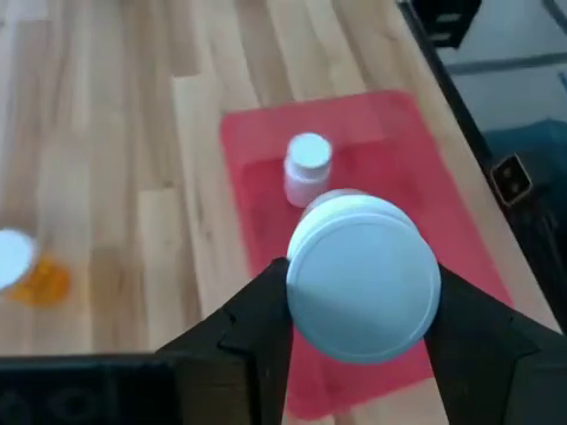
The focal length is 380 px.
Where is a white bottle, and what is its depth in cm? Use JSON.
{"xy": [310, 151], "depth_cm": 32.5}
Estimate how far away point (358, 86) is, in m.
0.46
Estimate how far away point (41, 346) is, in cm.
30.0
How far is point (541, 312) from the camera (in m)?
0.36
